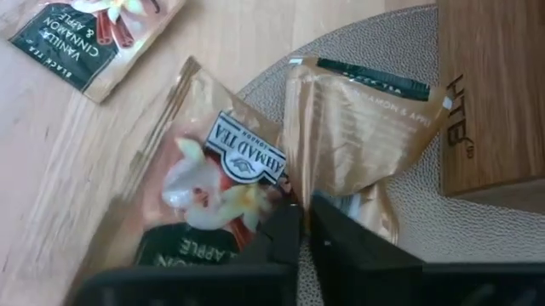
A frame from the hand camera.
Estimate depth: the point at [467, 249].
105 mm.
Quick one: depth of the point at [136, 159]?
101 mm.
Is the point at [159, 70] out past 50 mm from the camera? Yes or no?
Yes.
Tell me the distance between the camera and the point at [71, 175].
101 mm.
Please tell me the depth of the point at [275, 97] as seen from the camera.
113 mm.
